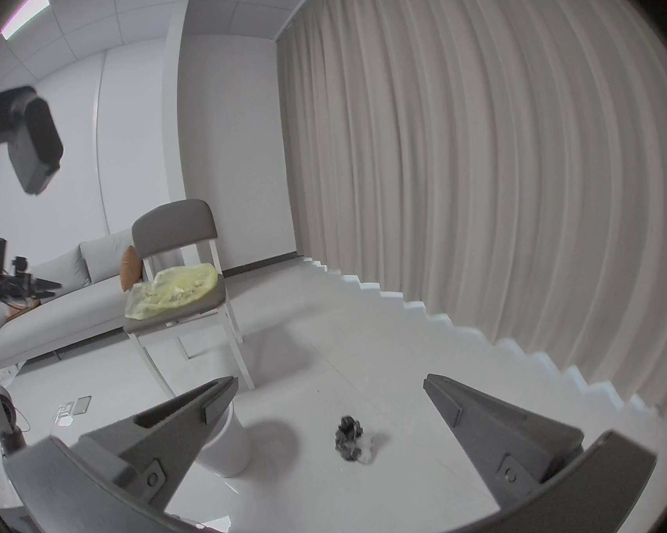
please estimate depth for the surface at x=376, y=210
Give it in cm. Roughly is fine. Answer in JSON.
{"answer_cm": 138}

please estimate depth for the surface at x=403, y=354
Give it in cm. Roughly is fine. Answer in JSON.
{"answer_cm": 86}

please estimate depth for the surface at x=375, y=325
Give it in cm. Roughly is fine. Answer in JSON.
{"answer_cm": 110}

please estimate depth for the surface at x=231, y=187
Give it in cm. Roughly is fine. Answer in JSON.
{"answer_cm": 196}

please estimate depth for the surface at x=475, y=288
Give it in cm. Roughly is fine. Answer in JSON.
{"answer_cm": 86}

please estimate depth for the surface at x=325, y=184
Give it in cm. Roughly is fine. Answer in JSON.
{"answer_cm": 169}

